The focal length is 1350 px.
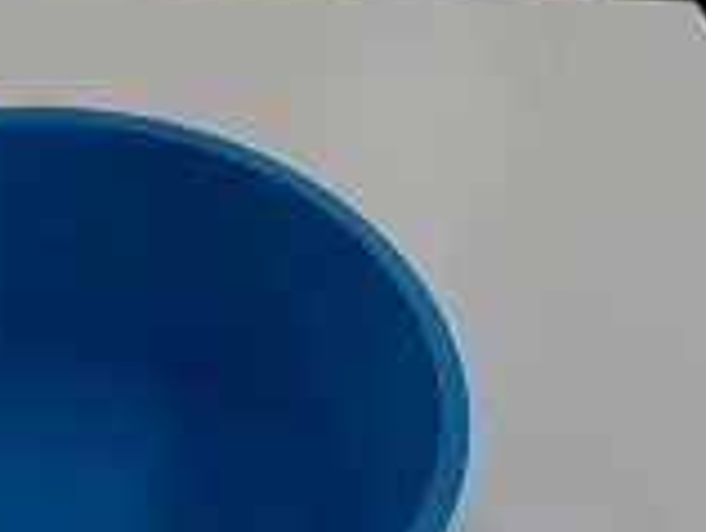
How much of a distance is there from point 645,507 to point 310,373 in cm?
13.2

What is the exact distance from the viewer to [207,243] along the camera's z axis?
0.354m

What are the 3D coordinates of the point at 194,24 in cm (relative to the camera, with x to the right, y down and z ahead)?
(-6.5, -9.8, 55.6)

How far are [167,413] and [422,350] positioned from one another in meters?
0.102

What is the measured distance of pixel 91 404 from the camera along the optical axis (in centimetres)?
37.9

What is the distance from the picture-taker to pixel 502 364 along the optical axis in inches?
17.89

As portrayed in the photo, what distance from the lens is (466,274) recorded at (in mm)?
483

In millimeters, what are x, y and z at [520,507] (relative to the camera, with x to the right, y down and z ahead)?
(51, 73, 411)

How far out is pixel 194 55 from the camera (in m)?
0.541

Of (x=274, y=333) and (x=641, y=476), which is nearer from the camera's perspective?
(x=274, y=333)

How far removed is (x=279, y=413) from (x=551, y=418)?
0.375ft

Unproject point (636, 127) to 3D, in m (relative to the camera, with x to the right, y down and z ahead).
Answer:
(0.117, -0.057, 0.571)

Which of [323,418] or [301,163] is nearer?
[323,418]

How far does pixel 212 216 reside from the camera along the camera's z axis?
0.350 meters

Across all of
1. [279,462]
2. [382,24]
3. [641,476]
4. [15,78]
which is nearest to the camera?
[279,462]

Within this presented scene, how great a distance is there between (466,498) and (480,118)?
0.635 feet

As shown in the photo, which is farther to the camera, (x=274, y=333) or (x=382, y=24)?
(x=382, y=24)

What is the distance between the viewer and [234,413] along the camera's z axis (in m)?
0.373

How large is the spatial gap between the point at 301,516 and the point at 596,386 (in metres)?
0.138

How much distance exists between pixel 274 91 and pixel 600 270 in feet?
0.475

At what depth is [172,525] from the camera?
0.370 metres

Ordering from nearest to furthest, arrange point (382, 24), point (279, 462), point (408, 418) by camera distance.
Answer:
point (408, 418), point (279, 462), point (382, 24)

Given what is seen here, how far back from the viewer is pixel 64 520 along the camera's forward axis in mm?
366
